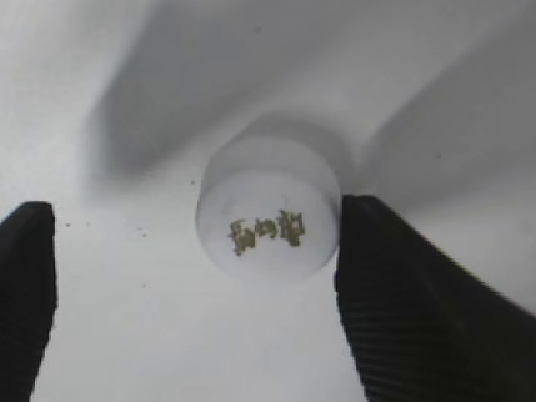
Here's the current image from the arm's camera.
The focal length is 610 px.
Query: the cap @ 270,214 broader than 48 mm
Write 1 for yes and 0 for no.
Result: 0
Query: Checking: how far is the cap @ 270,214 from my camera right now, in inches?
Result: About 4.1 in.
